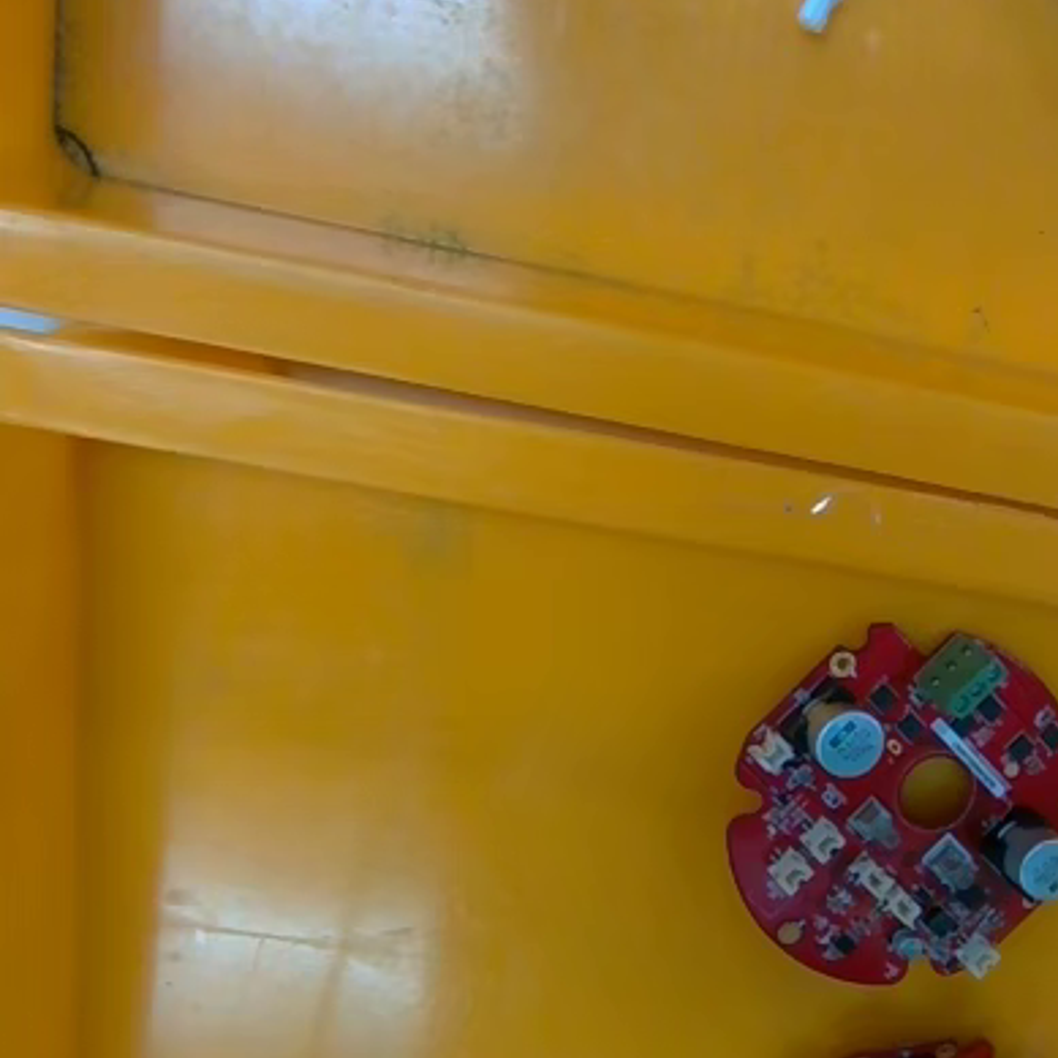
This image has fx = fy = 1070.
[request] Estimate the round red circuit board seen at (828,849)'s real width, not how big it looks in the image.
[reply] Something like 9.1 cm.
